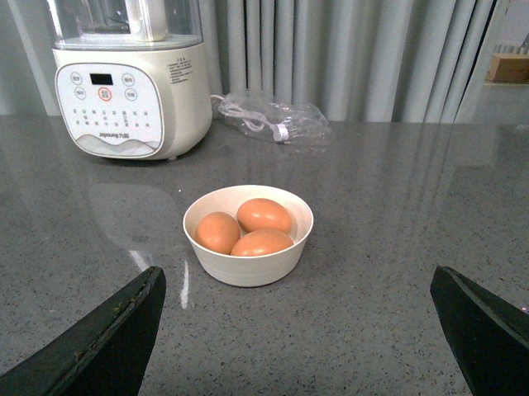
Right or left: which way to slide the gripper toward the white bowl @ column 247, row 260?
left
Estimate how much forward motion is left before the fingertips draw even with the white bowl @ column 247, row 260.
approx. 12.4 cm
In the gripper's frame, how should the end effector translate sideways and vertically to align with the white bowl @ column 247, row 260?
left: 2.2 cm, down: 9.8 cm
